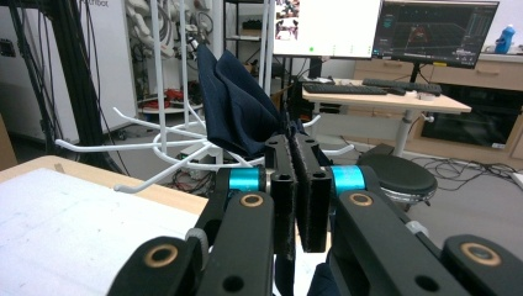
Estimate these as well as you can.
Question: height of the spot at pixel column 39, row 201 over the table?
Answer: 0.0 centimeters

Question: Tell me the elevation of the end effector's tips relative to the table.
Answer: 23.5 centimeters

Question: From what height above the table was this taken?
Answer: 28.8 centimeters

